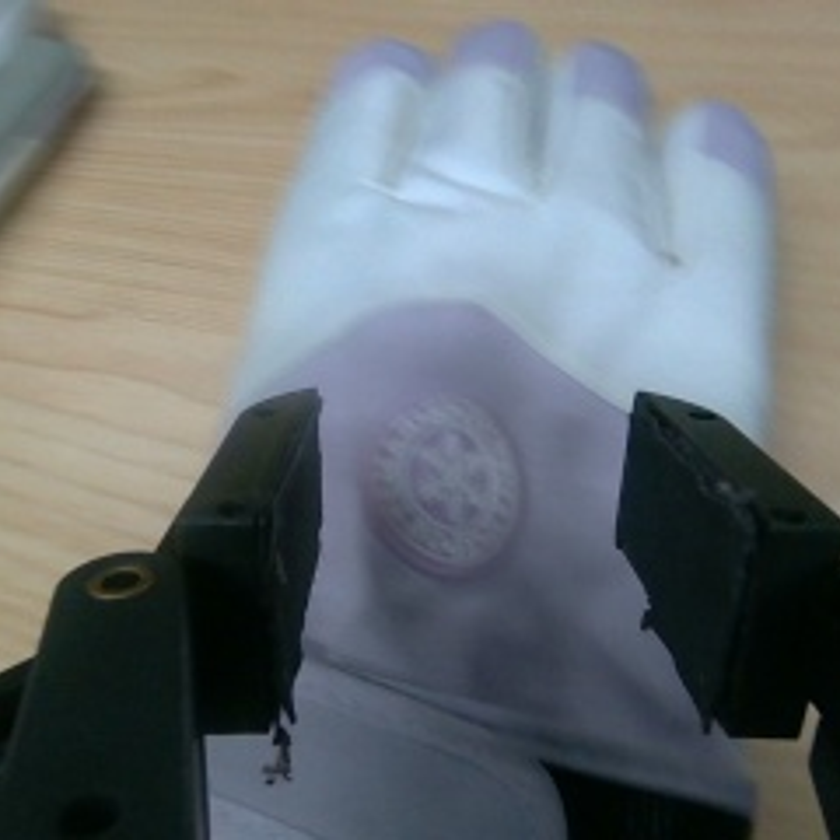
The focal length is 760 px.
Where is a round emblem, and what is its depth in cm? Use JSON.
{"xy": [446, 481], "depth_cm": 13.5}
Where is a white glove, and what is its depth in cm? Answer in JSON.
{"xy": [519, 271], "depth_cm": 16.0}
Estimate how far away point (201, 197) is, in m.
0.213
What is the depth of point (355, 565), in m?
0.133
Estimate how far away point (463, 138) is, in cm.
17.6
